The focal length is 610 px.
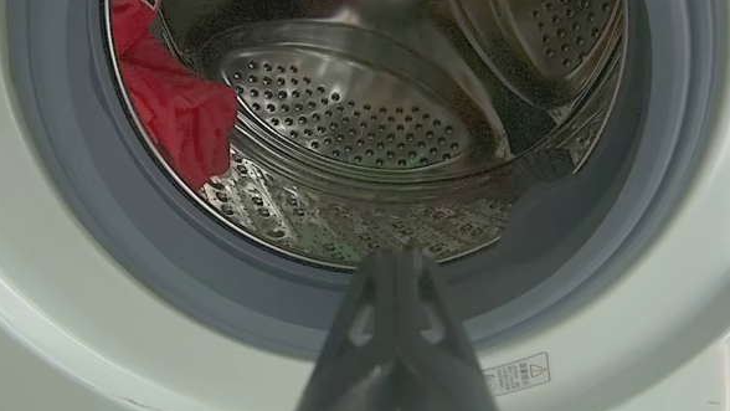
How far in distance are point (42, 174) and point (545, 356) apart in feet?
1.027

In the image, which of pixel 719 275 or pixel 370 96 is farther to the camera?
pixel 370 96

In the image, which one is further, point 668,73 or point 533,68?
point 533,68

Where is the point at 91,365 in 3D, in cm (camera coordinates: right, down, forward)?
(-17.6, 10.4, 40.3)

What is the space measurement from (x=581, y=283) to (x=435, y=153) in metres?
0.423

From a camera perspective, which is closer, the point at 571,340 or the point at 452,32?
the point at 571,340

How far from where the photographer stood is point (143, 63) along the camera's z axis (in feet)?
1.525

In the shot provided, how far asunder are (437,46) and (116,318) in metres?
0.438

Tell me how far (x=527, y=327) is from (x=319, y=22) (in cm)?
42.7

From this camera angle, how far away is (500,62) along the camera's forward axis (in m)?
0.674

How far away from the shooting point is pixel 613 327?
36.1 centimetres

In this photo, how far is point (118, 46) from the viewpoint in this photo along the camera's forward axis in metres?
0.447

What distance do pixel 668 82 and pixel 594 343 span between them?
0.548 feet

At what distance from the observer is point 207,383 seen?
1.372 feet

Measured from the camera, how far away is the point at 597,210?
0.337 metres

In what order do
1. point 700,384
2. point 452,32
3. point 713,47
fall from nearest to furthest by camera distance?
point 713,47
point 700,384
point 452,32

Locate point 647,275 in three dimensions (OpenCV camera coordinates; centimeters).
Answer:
(16.1, 4.0, 34.1)

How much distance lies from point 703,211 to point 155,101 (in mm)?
364

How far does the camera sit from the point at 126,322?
0.399 m

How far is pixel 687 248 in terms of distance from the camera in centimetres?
32.9

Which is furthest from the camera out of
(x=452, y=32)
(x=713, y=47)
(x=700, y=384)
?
(x=452, y=32)

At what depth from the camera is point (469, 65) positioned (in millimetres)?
682

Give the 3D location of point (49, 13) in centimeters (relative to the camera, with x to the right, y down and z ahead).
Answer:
(-14.9, -9.1, 30.4)
